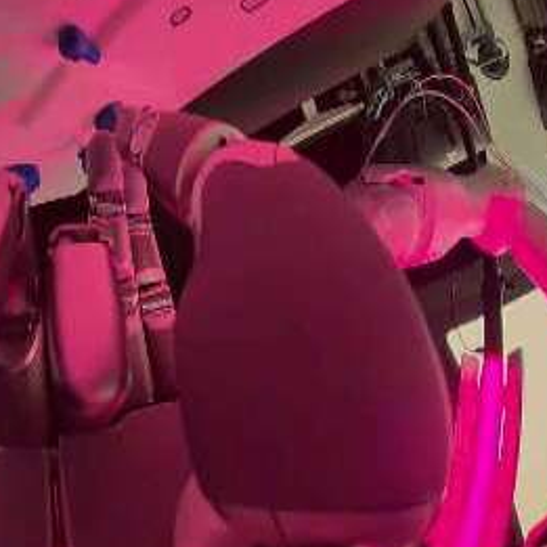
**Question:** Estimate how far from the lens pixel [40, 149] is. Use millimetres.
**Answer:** Roughly 151 millimetres

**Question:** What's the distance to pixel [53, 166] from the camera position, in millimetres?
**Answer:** Roughly 190 millimetres

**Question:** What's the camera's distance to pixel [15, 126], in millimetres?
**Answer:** Roughly 109 millimetres

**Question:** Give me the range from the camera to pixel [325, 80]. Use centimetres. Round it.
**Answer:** Roughly 49 centimetres

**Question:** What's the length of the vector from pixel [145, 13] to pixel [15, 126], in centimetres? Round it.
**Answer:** Roughly 10 centimetres

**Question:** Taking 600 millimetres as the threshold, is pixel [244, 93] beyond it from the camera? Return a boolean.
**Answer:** False

